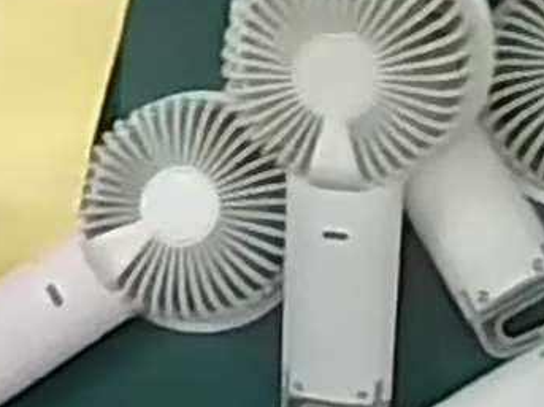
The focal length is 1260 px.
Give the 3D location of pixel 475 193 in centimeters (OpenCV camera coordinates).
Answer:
(7.2, -0.3, 44.8)

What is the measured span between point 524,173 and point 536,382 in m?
0.07

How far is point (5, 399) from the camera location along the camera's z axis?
0.48 metres

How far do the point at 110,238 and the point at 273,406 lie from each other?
8.9 cm

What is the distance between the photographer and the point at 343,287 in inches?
17.29

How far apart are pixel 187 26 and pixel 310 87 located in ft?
0.35

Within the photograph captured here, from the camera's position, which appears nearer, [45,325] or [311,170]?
[311,170]

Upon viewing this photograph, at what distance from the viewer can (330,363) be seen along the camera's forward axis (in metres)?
0.45

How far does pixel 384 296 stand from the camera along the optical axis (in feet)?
1.46

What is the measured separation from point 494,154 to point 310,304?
85 mm

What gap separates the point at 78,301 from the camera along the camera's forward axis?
466 millimetres

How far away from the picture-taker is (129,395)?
19.08 inches

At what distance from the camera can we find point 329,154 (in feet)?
1.37

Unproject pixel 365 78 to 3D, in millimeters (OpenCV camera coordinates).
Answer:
(30, -40, 402)

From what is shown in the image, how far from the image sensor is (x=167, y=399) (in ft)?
1.59

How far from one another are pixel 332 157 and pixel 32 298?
0.13 m

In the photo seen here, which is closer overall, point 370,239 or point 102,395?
point 370,239

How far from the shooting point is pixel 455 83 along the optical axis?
0.41 metres

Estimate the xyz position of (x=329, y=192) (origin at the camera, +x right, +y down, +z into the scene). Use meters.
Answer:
(0.019, -0.004, 0.428)

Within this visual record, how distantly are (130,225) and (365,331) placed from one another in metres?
0.09
